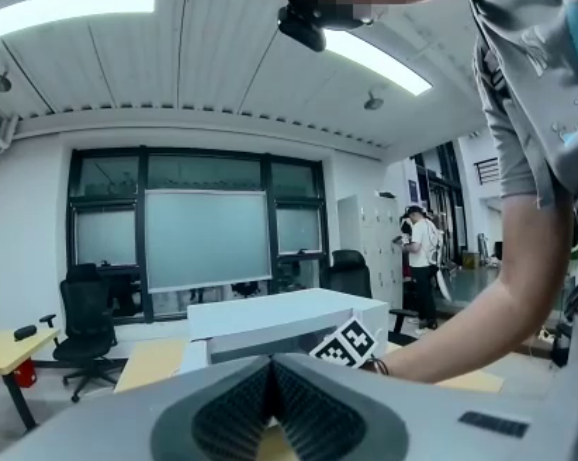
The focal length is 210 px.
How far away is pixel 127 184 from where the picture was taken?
2298mm

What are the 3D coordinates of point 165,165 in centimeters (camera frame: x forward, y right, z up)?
(259.1, -168.6, 93.7)

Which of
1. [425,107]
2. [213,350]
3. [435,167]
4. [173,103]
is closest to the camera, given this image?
[213,350]

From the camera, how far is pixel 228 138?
8.553ft

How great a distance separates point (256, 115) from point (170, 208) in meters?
1.678

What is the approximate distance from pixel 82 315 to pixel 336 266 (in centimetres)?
245.7

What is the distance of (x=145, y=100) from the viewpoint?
191.6 centimetres

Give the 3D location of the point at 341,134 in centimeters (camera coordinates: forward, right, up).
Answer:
(330.8, 85.8, 158.1)

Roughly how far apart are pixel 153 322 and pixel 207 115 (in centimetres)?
275.6

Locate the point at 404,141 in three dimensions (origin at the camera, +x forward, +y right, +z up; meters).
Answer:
(3.415, 2.039, 1.596)

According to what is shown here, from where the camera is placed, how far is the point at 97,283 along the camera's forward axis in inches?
61.73

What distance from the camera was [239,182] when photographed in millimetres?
3062

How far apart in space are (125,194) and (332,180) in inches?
117.30

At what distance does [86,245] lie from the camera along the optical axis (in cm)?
194.3

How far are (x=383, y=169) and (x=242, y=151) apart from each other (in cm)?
264.5

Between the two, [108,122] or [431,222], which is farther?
[431,222]

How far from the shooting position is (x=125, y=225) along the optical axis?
2212mm

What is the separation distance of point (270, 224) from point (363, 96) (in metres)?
2.100

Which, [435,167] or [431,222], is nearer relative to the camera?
[431,222]

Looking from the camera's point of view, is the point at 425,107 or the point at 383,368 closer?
the point at 383,368

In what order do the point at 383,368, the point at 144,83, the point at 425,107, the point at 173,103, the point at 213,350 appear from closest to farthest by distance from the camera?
1. the point at 383,368
2. the point at 213,350
3. the point at 144,83
4. the point at 173,103
5. the point at 425,107

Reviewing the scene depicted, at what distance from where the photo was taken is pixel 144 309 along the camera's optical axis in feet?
7.188

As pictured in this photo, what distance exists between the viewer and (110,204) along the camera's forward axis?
6.971 feet
